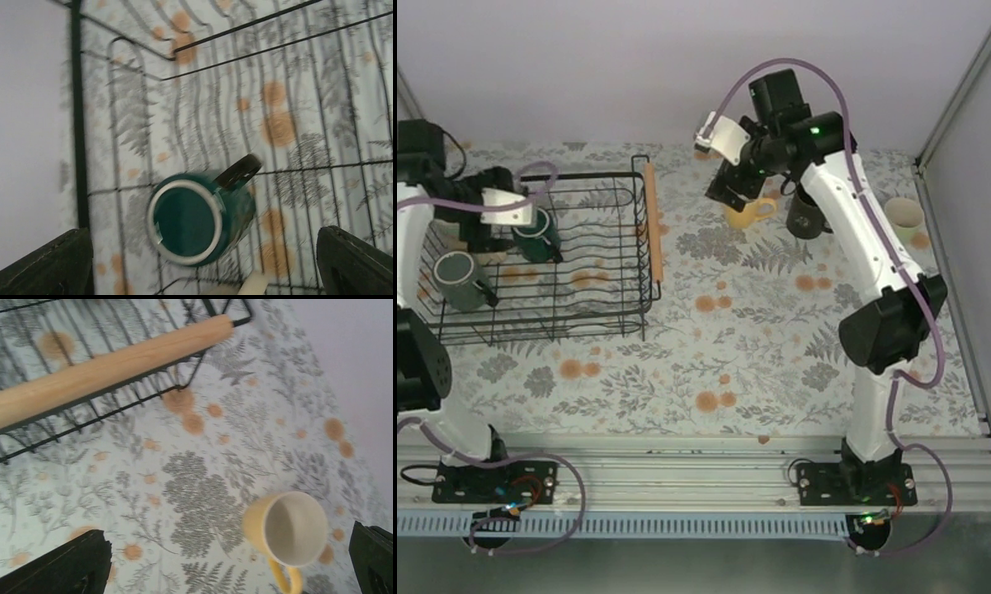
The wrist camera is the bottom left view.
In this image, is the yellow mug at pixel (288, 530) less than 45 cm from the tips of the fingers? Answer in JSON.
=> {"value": true}
